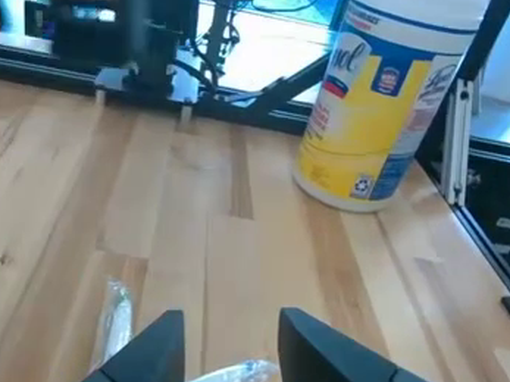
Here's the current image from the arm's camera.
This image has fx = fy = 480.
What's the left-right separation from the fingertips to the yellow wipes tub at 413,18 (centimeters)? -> Right: 16.0 centimeters.
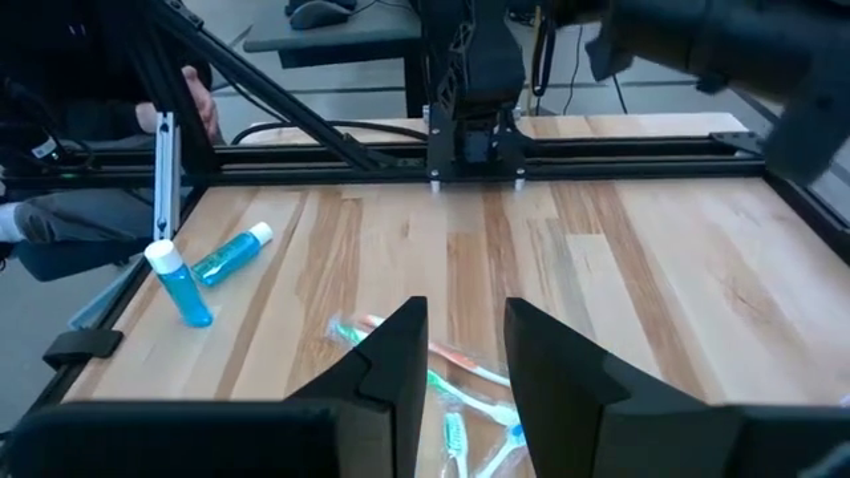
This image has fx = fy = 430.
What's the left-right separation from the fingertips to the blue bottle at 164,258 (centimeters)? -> Left: 22.6 centimeters.
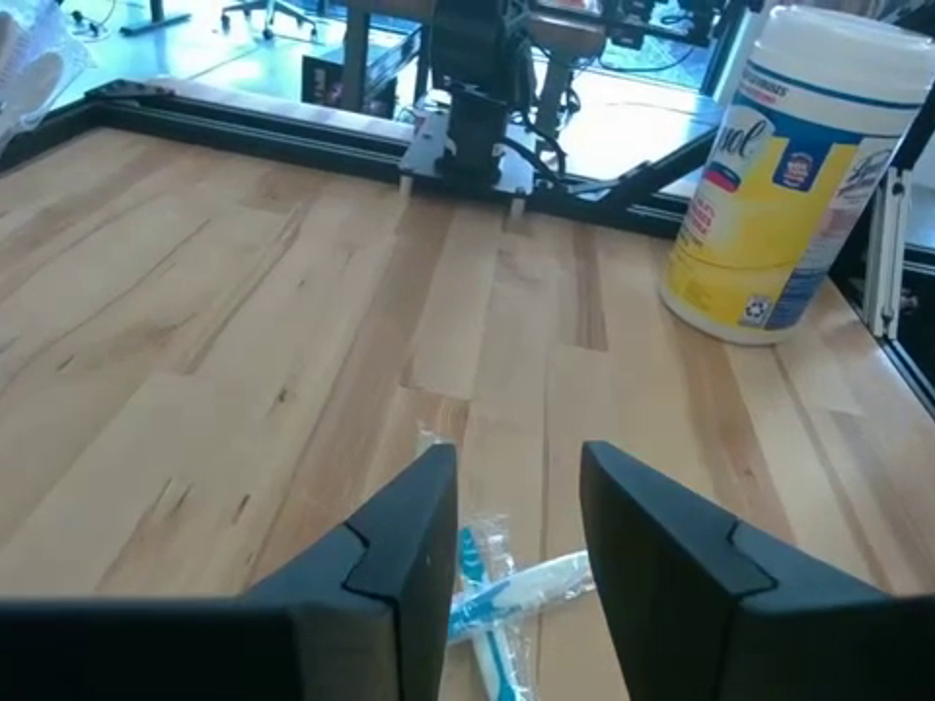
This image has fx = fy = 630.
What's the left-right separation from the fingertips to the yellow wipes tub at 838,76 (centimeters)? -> Right: 20.1 centimeters.
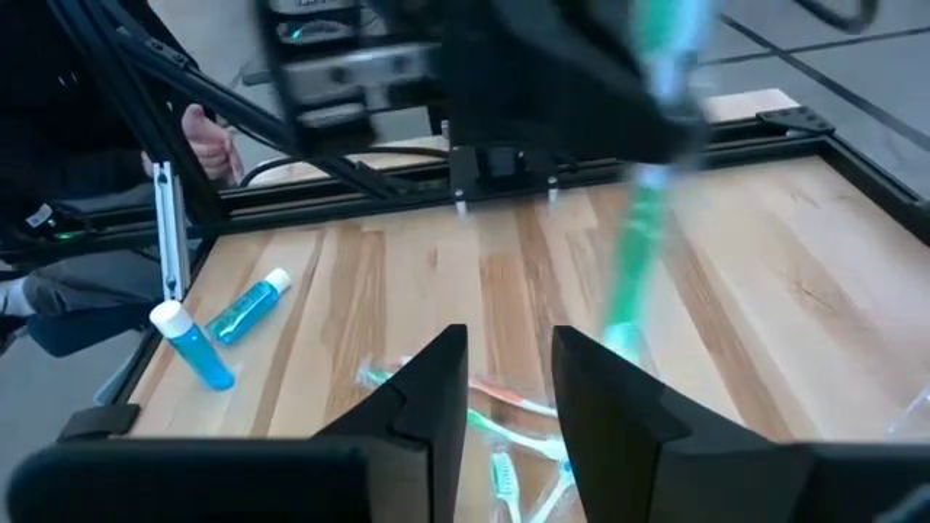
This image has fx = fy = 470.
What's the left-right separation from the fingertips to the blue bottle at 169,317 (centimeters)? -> Left: 23.6 centimeters.
